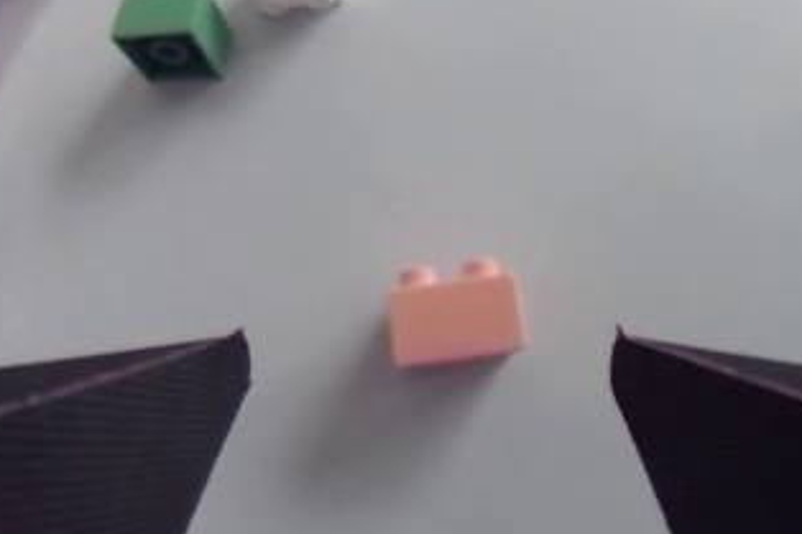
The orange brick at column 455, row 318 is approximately 1.9 centimetres in width.
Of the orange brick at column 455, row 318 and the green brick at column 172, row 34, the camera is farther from the green brick.
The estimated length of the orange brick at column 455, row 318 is 3.1 centimetres.
